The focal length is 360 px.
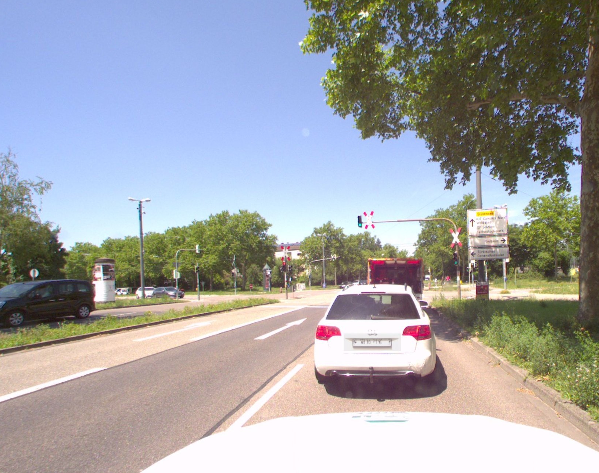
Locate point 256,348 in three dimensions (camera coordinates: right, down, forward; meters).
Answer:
(-0.92, 2.51, 8.24)

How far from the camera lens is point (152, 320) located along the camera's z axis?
14.6 meters

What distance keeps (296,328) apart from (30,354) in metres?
6.19

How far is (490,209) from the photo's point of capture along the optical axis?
55.3ft

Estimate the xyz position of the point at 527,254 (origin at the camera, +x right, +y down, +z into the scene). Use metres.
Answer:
(38.60, 2.64, 54.10)

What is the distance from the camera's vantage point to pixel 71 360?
8.18m

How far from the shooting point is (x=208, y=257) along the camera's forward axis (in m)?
80.0

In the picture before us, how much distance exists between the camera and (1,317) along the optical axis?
1565 centimetres

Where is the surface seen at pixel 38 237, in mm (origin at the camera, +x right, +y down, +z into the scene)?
(-22105, 394, 37198)

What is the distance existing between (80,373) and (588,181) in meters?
10.5

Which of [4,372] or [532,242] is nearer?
[4,372]

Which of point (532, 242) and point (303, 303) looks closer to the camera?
point (303, 303)

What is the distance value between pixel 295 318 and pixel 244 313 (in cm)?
398

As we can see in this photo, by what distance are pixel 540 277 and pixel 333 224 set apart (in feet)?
140

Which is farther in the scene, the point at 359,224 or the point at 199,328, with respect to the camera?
the point at 359,224

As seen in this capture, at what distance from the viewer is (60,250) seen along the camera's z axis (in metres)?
43.3

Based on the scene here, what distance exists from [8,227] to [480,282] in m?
56.7

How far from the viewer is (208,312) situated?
18037 mm

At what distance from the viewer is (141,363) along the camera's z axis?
24.2 ft

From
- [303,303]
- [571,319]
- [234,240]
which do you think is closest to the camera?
[571,319]

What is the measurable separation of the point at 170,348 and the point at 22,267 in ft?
122

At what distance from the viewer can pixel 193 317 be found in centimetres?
1645

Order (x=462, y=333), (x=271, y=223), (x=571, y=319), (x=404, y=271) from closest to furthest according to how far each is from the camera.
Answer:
1. (x=571, y=319)
2. (x=462, y=333)
3. (x=404, y=271)
4. (x=271, y=223)
